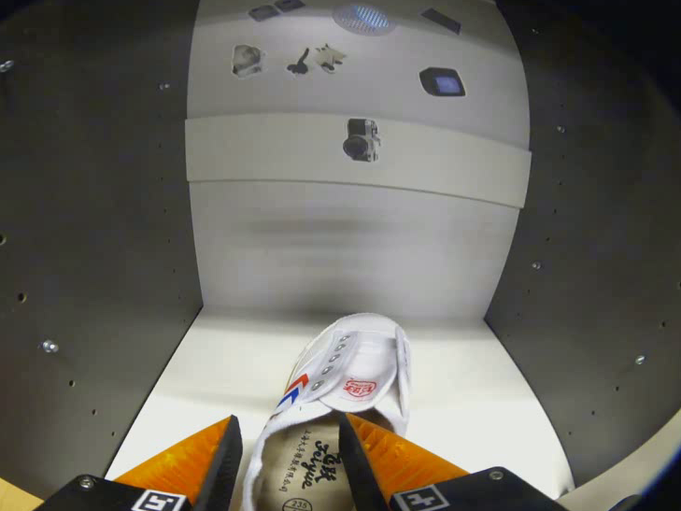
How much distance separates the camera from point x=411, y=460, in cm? 9 cm.
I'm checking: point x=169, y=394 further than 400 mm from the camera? no
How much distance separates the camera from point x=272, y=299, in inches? 13 in from the camera.
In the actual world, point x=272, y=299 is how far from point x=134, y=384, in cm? Somewhere around 18 cm.
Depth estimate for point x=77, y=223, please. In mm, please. Roughly 122 mm from the viewpoint.
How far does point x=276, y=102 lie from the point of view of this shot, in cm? Close to 24 cm.
